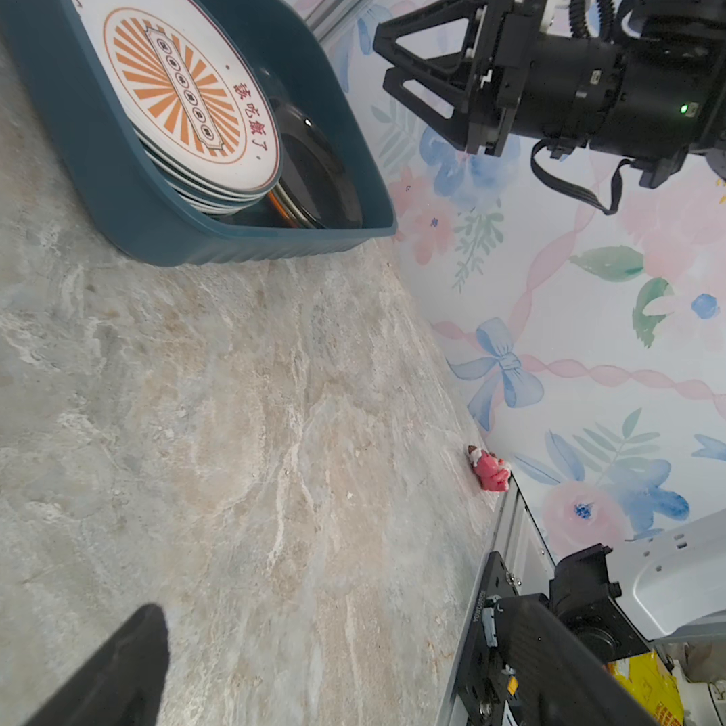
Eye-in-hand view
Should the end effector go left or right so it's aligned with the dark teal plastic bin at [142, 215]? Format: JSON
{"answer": "left"}
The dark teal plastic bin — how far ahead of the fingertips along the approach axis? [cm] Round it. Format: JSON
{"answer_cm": 19}
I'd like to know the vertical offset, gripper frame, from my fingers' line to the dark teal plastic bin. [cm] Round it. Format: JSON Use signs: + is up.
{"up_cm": 4}
